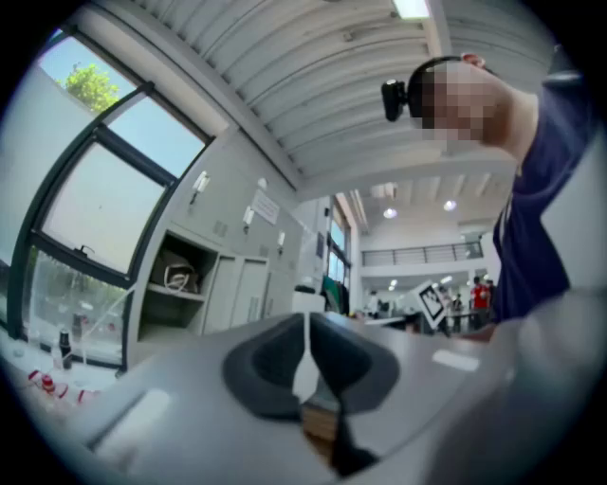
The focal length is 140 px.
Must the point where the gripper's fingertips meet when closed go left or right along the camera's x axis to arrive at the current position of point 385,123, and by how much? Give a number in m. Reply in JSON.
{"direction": "right", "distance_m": 0.842}

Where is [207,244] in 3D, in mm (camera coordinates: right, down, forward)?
(-409, 12, 529)

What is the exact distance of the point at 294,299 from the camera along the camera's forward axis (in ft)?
3.308

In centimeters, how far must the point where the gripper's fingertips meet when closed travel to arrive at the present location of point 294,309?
97.2

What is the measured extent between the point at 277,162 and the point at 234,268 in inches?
59.86

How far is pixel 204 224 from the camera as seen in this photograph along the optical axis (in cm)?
52.2

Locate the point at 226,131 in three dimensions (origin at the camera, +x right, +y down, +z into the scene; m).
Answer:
(-0.739, -1.040, 1.035)

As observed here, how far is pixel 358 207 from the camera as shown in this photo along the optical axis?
5323 millimetres

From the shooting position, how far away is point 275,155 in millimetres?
1511

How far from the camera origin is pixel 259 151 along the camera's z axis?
4.755 feet

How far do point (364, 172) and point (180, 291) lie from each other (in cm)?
191.8

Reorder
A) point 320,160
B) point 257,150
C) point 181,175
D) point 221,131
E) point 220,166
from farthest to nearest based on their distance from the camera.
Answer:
point 320,160
point 257,150
point 221,131
point 181,175
point 220,166

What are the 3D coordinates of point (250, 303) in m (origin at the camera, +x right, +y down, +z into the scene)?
(-0.197, 0.225, 0.477)

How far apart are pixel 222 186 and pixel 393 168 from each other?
5.430 feet

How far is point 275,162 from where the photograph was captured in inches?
63.23

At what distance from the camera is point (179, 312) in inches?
24.58

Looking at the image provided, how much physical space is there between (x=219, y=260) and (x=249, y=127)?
1423 millimetres

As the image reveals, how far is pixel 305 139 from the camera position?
4.858 feet

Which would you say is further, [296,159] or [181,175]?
[296,159]

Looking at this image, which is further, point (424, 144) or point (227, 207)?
point (424, 144)

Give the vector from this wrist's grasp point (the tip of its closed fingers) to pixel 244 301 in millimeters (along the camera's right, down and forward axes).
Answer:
(-235, 169, 375)

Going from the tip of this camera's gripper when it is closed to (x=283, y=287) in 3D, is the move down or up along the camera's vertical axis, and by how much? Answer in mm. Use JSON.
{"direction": "down", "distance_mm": 248}

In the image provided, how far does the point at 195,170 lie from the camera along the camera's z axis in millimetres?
485

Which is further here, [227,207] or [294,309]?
[294,309]

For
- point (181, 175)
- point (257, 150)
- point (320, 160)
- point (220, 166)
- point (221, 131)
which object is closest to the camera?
point (220, 166)

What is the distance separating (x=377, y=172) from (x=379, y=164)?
0.133 meters

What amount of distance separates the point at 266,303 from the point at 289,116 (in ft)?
5.774
